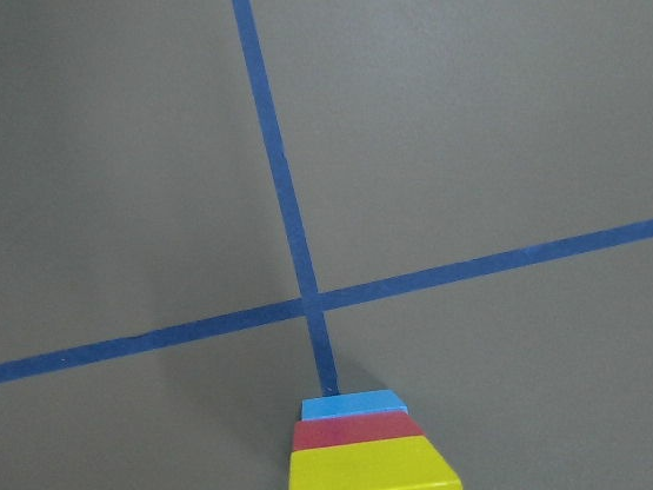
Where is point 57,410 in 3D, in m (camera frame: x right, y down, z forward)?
(-0.143, 0.088, 0.290)

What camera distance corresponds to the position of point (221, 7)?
1.016ft

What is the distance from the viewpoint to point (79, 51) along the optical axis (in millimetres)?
306

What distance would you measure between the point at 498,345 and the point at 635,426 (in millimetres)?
87

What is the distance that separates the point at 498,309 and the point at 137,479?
0.214 meters

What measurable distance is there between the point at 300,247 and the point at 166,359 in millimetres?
94

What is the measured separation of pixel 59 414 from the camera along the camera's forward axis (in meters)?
0.290

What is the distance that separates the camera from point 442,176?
11.99 inches

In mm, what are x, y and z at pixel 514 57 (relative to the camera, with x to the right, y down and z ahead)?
(107, -107, 311)

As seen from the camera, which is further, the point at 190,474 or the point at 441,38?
the point at 441,38

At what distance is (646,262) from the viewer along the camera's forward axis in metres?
0.303

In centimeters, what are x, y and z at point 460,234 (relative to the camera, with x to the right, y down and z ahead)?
(7.4, -0.6, 30.2)

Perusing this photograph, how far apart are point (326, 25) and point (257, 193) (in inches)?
4.09

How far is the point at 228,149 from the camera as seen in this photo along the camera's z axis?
0.996 feet

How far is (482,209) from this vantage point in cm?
30.3

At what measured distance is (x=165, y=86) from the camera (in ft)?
1.003

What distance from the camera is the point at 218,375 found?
0.963 ft

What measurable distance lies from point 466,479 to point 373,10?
265mm

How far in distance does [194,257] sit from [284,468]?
4.83 inches

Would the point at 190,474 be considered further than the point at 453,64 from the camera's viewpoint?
No
